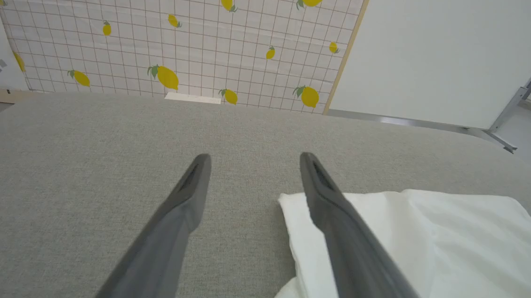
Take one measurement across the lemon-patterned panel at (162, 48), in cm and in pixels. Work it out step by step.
True span: about 128.7 cm
Endpoints: (12, 48), (346, 48)
Apparent span = 346 - 12 = 334 px
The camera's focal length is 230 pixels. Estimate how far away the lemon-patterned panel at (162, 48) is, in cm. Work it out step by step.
Depth = focal length * true span / apparent span = 230 * 128.7 / 334 = 88.6 cm
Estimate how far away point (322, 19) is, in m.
0.821
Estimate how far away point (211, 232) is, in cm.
22.6
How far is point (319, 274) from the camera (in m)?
0.190
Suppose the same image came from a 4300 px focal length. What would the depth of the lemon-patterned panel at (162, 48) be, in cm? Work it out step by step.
Depth = focal length * true span / apparent span = 4300 * 128.7 / 334 = 1656.9 cm
